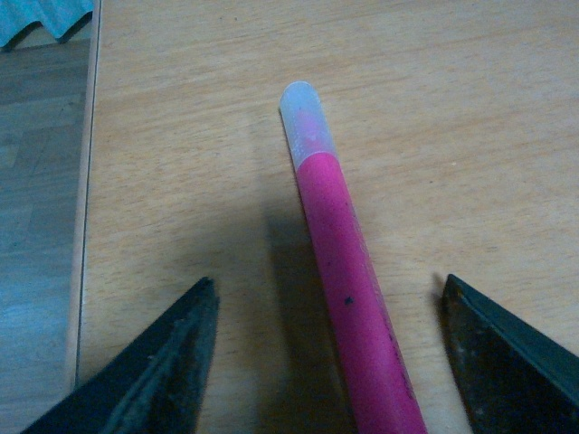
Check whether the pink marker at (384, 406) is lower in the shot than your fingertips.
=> Yes.
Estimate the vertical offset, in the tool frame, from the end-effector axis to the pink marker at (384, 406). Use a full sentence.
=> In the end effector frame, the vertical misalignment between the approach axis and the pink marker at (384, 406) is 1 centimetre down.
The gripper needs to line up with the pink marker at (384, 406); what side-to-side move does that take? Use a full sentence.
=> The horizontal offset in the image from the tool tip to the pink marker at (384, 406) is 1 centimetre right.
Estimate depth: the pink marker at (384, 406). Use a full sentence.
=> The camera depth at the pink marker at (384, 406) is 8 centimetres.
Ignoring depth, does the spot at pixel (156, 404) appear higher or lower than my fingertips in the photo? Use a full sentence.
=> In the photo, the spot at pixel (156, 404) appears lower than the fingertips.
